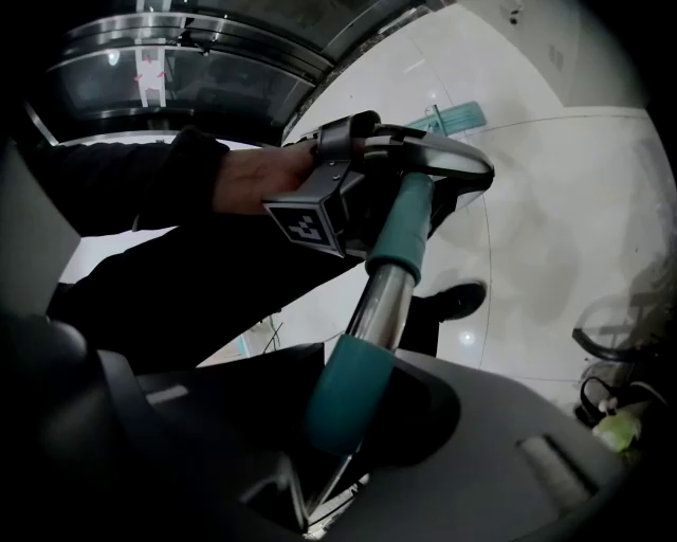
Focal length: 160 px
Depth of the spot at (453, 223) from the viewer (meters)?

0.450 m

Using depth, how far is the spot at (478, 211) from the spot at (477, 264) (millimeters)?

163 mm

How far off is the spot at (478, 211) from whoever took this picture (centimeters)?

38.3 cm

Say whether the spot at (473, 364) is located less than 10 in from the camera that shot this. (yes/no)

no

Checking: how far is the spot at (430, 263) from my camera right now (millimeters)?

526 mm

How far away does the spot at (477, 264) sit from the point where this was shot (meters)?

0.406 m

